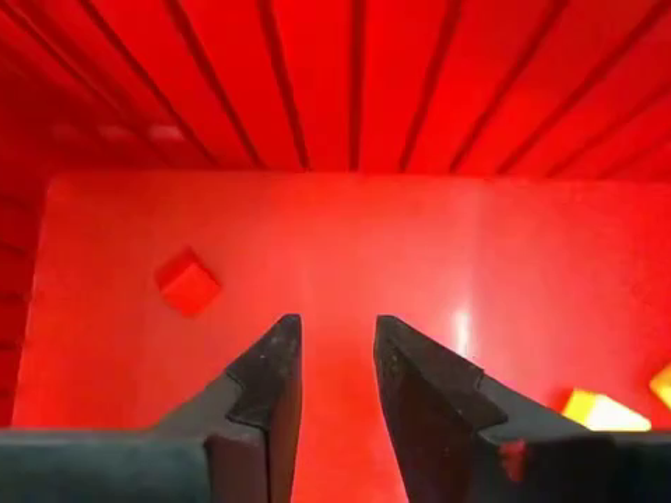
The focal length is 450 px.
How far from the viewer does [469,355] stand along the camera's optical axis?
0.981ft

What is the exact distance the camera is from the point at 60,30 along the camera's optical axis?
6.68 inches

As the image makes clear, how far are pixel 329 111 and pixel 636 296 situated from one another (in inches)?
9.06

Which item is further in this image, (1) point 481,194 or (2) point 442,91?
(1) point 481,194

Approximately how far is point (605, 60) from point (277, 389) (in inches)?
7.36

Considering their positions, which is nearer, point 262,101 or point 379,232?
point 262,101

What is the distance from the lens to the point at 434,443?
72 millimetres

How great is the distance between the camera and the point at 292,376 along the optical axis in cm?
8.1

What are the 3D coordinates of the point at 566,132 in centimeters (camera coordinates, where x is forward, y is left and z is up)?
(24.4, -11.9, 6.2)

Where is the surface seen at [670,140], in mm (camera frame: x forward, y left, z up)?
(249, -173, 58)

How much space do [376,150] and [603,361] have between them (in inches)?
7.65

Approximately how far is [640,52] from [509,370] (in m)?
0.191

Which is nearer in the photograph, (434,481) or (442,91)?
(434,481)

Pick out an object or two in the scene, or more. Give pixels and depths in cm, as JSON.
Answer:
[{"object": "small red block", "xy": [189, 281], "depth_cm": 29.5}]

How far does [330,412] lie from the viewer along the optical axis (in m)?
0.295

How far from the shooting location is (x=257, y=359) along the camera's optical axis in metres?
0.079

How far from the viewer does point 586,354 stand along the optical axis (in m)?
0.297

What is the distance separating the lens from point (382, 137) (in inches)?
10.26
